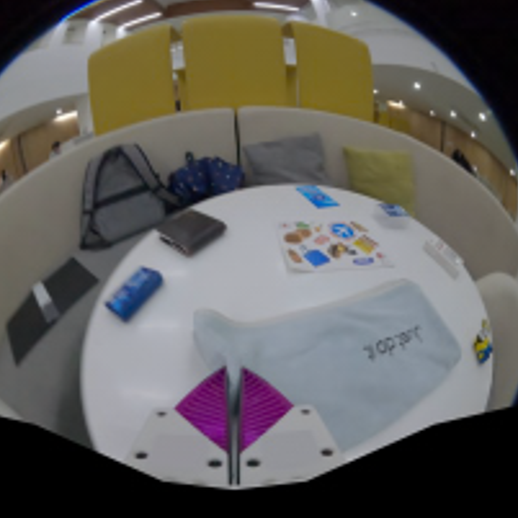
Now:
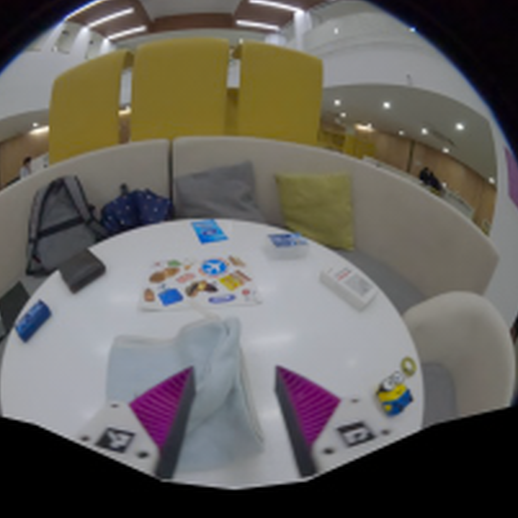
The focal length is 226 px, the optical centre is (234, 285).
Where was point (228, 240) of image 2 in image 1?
[340, 207]
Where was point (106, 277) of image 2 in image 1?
[228, 237]
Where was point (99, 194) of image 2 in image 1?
[162, 162]
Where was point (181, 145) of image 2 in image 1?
[247, 115]
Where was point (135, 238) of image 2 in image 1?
[241, 200]
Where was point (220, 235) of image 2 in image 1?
[331, 201]
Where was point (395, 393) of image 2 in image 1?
[485, 343]
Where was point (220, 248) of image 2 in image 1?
[337, 213]
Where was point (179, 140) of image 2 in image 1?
[244, 109]
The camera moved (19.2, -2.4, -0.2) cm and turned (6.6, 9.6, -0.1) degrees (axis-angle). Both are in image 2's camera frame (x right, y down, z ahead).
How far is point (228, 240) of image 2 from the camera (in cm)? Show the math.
In image 1: (340, 207)
Lens distortion: too large to triangulate
Estimated depth ≈ 55.4 cm
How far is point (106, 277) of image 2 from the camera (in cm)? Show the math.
In image 1: (228, 237)
Lens distortion: too large to triangulate
Estimated depth ≈ 42.9 cm
